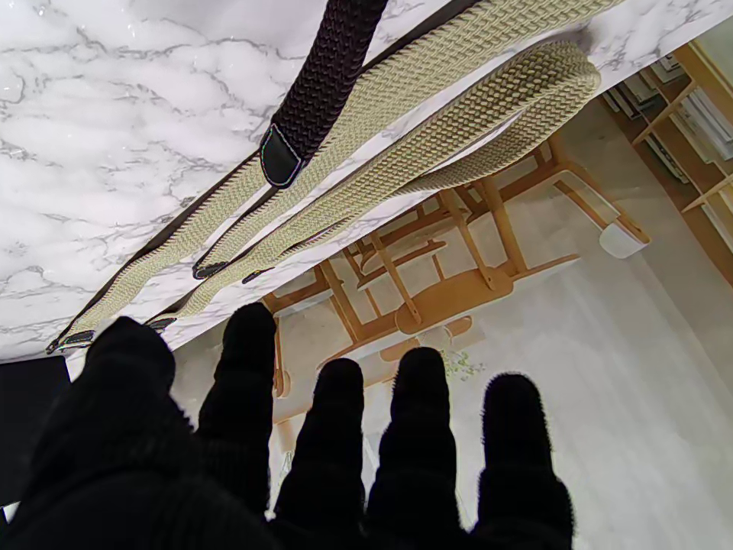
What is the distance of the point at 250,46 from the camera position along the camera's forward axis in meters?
0.190

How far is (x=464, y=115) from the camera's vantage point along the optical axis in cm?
31.7

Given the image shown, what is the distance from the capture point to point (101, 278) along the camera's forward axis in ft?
1.083

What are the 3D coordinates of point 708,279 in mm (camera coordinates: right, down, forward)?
(425, 7, 579)

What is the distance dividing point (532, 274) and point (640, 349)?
0.159m

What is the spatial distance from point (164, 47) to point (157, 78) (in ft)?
0.055

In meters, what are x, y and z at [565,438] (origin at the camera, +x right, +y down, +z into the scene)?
(0.258, 0.215, 0.576)

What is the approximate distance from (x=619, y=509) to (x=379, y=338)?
370 millimetres

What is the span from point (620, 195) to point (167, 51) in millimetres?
624

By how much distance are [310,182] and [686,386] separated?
1.753 feet

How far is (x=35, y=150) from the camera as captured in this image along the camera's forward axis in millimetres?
182

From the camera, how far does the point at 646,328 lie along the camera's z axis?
58.2 centimetres

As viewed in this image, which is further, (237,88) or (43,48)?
(237,88)

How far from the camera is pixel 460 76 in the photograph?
269 millimetres

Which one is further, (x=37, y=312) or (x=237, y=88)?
(x=37, y=312)

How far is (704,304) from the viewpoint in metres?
0.573

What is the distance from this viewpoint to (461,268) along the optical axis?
2.167ft

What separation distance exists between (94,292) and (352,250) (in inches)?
16.53

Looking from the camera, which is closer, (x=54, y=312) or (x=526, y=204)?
(x=54, y=312)

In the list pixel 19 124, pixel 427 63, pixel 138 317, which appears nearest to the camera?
pixel 19 124

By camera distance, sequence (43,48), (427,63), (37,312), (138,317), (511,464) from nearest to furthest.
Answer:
(511,464) < (43,48) < (427,63) < (37,312) < (138,317)

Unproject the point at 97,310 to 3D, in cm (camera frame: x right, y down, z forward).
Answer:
(-26.0, 3.4, 37.2)

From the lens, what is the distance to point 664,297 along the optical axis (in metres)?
0.585
